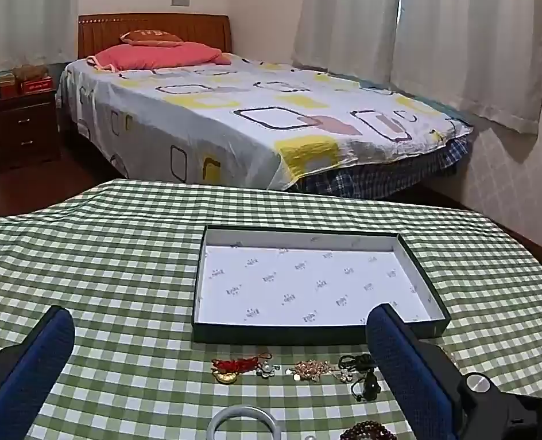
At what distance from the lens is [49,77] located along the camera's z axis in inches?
70.05

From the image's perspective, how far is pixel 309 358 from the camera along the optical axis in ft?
1.266

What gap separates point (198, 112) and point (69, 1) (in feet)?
5.811

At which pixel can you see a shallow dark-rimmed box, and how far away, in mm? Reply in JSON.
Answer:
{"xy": [206, 333], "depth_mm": 375}

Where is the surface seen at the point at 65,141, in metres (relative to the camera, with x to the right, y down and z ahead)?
(-1.440, -0.559, 2.154)

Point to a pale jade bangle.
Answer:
[242, 437]

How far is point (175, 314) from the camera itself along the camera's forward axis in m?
0.420

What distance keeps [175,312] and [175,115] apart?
807 mm

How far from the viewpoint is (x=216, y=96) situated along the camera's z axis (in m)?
1.248

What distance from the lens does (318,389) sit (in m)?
0.349

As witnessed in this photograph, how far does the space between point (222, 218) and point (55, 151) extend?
188.4 cm

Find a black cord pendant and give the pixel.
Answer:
(365, 382)

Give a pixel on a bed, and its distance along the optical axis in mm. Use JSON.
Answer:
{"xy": [255, 121], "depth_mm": 968}

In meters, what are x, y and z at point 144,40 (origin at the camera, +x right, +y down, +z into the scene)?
(-0.816, -1.215, 2.054)

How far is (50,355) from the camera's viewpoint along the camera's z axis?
8.2cm

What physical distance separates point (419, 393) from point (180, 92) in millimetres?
1367

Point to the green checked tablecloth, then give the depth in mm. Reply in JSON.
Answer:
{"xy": [118, 275], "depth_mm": 463}

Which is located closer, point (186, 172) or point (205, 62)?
point (186, 172)

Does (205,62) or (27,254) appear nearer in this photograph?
(27,254)

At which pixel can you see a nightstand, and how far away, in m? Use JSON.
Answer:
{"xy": [23, 126], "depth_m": 1.733}

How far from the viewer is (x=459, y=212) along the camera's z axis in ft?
2.695

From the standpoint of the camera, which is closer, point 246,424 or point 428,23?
point 246,424

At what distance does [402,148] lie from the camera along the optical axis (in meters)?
1.213
